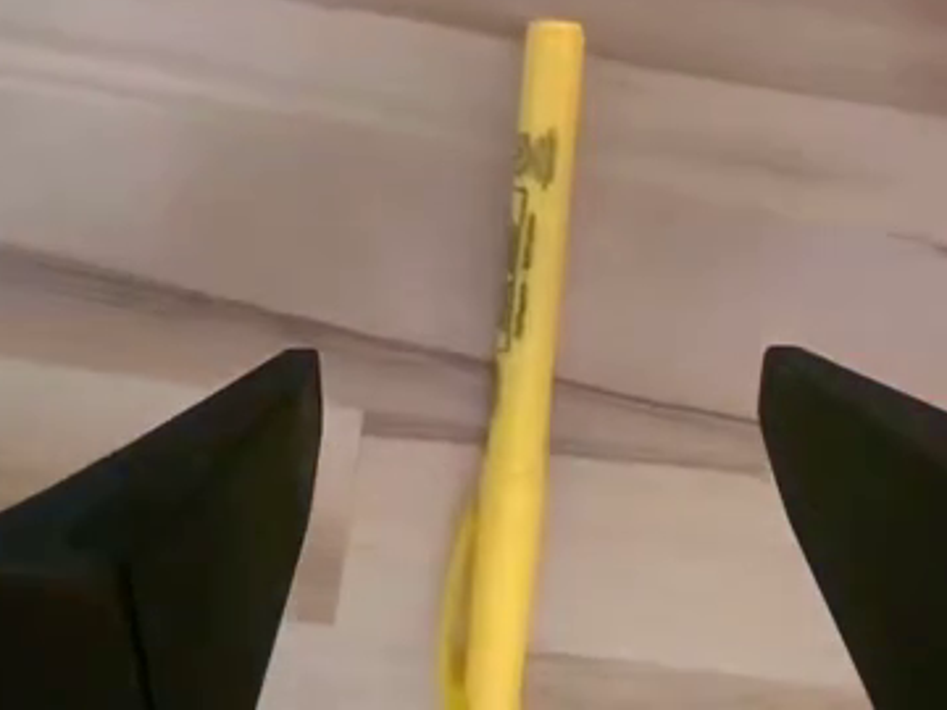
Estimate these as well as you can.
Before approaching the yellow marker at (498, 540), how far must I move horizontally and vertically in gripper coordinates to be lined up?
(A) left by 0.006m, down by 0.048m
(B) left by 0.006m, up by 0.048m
A
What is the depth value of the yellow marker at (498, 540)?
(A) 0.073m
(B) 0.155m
B
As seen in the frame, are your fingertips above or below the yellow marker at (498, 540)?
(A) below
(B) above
B
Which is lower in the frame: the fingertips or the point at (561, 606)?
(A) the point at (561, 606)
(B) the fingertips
A
